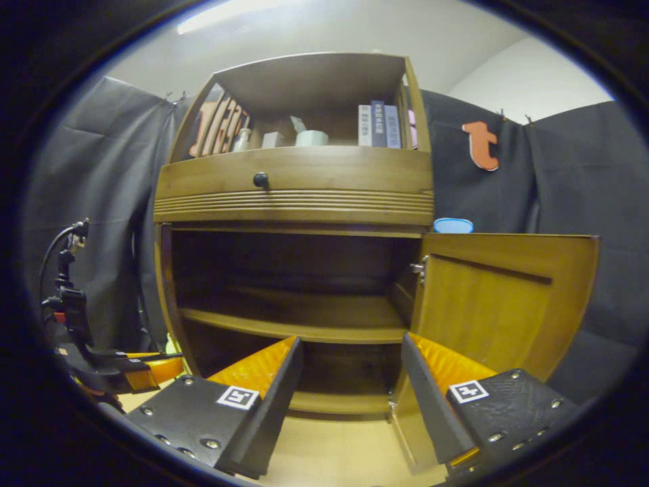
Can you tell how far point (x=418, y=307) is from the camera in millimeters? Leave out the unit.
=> 319
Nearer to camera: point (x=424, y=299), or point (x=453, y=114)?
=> point (x=424, y=299)
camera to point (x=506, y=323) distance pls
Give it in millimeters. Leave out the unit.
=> 118
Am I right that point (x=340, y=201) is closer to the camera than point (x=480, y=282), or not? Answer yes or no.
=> No.
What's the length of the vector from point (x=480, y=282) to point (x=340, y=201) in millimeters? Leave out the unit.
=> 228
